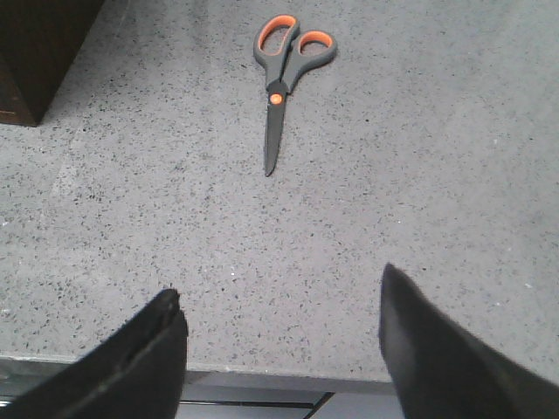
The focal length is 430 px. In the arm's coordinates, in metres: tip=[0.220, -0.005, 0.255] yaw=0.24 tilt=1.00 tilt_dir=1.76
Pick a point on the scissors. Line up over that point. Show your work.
Scissors: at (284, 65)
Spot straight below the gripper: below the image
Error right in the image ≈ 0.013 m
Error up in the image ≈ 0.294 m
Image right, in the arm's axes = (cos(yaw), sin(yaw)) = (cos(0.24), sin(0.24)) = (0.971, 0.238)
Image up, in the arm's axes = (-sin(yaw), cos(yaw)) = (-0.238, 0.971)
Move = error right × image right + error up × image up = 0.013 × (0.971, 0.238) + 0.294 × (-0.238, 0.971) = (-0.057, 0.289) m
Target = tip + move = (0.220, -0.005) + (-0.057, 0.289) = (0.163, 0.284) m
Length of the move = √((-0.057)² + 0.289²) = 0.295 m
Already lined up (within 0.02 m)? 0.295 ≥ 0.02, so no
